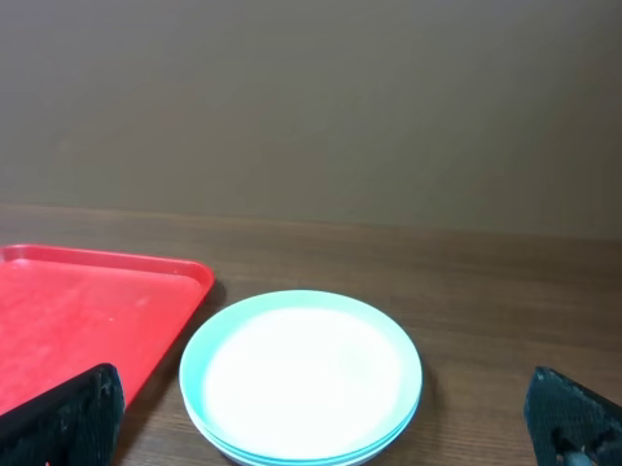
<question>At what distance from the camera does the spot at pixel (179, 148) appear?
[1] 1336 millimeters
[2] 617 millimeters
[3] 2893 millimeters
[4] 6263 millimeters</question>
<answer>[2]</answer>
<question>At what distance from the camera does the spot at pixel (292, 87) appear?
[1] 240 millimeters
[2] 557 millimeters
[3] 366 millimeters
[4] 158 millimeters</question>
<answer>[2]</answer>
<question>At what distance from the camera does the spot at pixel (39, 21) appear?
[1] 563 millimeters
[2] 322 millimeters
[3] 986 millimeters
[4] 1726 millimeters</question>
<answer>[1]</answer>
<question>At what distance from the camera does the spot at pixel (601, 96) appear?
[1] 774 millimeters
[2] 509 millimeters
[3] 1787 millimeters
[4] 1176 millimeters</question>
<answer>[2]</answer>
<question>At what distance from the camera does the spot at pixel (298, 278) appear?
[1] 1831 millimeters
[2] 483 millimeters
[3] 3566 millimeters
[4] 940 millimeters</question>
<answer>[2]</answer>
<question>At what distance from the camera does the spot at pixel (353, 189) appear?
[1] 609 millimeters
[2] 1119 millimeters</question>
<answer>[1]</answer>
